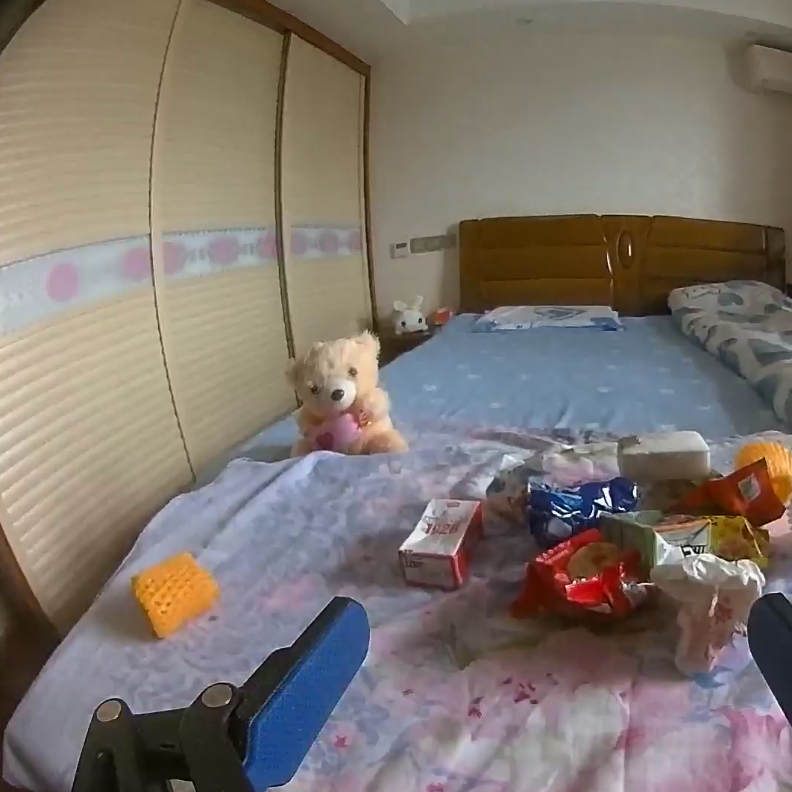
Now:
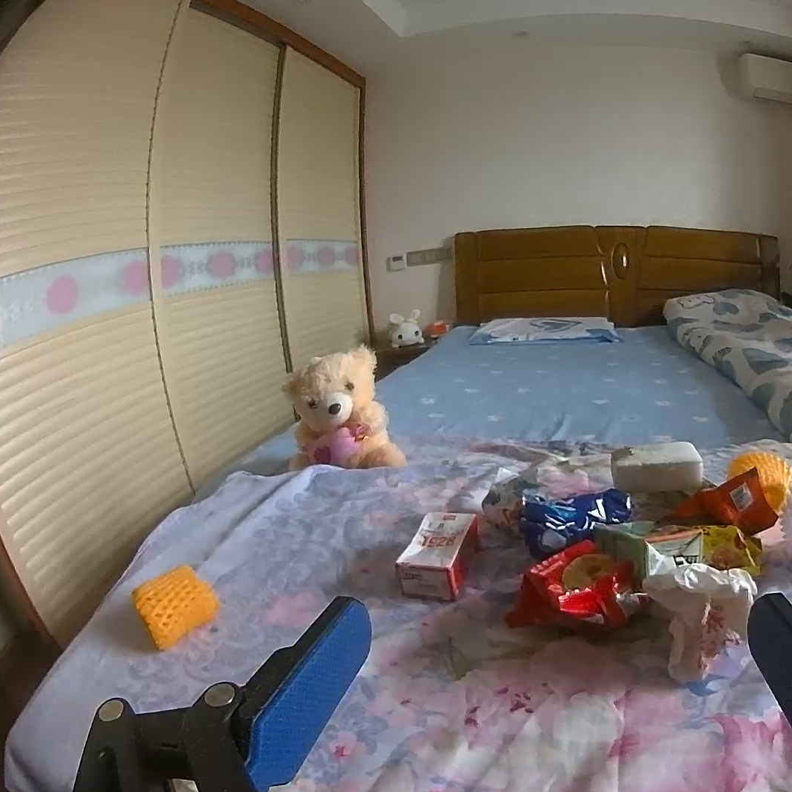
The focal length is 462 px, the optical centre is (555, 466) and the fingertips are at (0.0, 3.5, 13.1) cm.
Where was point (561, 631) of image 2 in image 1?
[566, 621]
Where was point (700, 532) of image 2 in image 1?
[708, 522]
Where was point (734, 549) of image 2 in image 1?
[741, 540]
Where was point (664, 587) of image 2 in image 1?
[672, 577]
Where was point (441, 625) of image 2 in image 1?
[443, 613]
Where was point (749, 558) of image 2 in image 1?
[756, 549]
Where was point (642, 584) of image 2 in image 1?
[649, 574]
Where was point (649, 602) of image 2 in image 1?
[657, 592]
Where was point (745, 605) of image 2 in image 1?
[752, 598]
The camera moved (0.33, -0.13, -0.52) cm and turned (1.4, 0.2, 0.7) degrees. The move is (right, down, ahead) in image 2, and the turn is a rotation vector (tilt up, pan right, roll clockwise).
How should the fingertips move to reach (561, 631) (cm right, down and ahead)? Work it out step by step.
Same point in image 1: (566, 621)
Lens distortion: small
Corrected for the turn = (566, 621) rotated by (-1.4, -0.2, -0.7) degrees = (566, 634)
Shift in x = 566 - 561 = 5 px, too small to triangulate
Depth by eye ≈ 30.0 cm
Right of the camera ≈ 0.4 cm
Down from the camera ≈ 11.2 cm
Offset = (right, down, depth) - fingertips = (0.4, 11.2, 30.0) - (0.0, 3.5, 13.1) = (0.4, 7.7, 16.9) cm
Would the fingertips close on that exact spot? no
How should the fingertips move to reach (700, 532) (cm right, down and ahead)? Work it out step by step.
Same point in image 1: (708, 522)
Lens distortion: small
Corrected for the turn = (708, 522) rotated by (-1.4, -0.2, -0.7) degrees = (707, 532)
Shift in x = 707 - 700 = 7 px, too small to triangulate
Depth by eye ≈ 30.2 cm
Right of the camera ≈ 9.9 cm
Down from the camera ≈ 4.5 cm
Offset = (right, down, depth) - fingertips = (9.9, 4.5, 30.2) - (0.0, 3.5, 13.1) = (9.9, 1.0, 17.1) cm
Would the fingertips close on that exact spot? no
